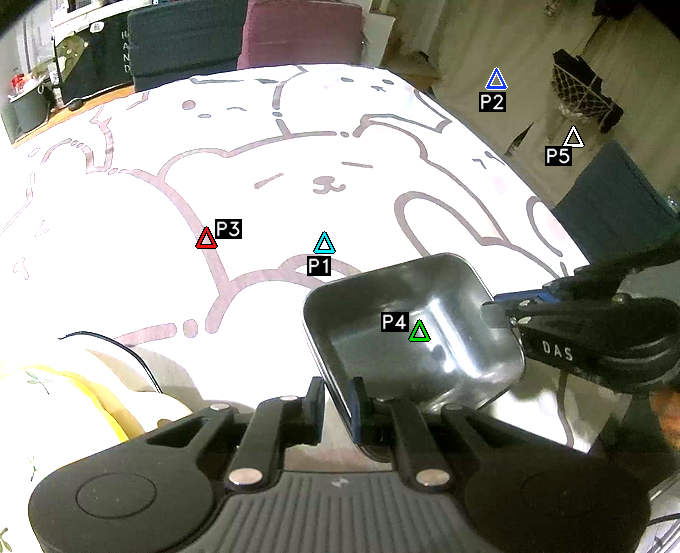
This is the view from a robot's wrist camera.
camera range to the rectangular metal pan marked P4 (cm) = 23
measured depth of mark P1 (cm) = 27
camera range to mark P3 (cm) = 25
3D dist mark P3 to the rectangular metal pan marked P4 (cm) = 19
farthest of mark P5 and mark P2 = mark P2
